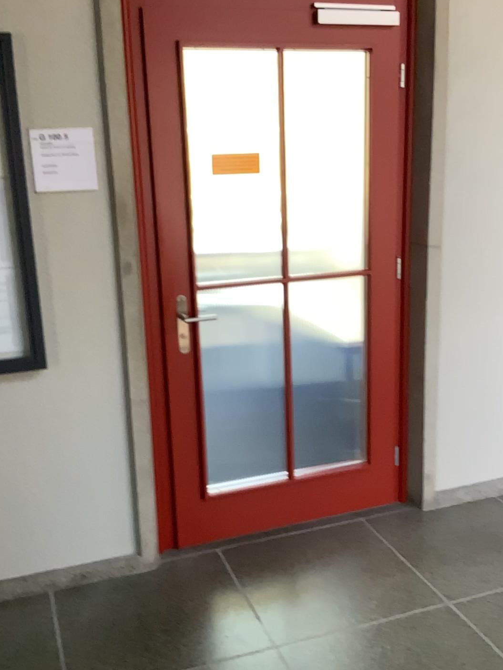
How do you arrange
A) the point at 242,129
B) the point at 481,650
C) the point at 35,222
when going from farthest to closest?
the point at 242,129
the point at 35,222
the point at 481,650

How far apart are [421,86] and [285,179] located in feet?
2.26

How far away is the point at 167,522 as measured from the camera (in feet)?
10.4

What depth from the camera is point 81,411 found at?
2.89m

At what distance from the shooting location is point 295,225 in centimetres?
304

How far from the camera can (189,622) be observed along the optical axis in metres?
2.70

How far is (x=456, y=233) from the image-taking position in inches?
128

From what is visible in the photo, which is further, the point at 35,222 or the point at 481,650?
the point at 35,222

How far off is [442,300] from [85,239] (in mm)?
1540

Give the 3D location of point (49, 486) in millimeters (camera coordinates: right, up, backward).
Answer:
(-762, -572, -2909)

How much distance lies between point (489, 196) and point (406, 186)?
1.23ft

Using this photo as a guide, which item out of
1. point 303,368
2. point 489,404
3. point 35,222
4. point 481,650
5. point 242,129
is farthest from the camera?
point 489,404

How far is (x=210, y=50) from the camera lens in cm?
280

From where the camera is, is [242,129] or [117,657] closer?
[117,657]

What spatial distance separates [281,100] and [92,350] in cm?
118

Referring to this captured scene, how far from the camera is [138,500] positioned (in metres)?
3.03

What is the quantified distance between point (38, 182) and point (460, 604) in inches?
83.1

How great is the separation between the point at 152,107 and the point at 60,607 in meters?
1.85

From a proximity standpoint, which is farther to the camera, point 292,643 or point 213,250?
point 213,250

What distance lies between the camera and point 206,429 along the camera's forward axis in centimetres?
314

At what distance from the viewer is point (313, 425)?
331cm

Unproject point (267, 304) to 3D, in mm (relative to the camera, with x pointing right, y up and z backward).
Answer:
(65, 124, -3093)

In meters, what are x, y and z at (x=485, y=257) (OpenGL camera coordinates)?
(1.03, 0.34, -3.34)
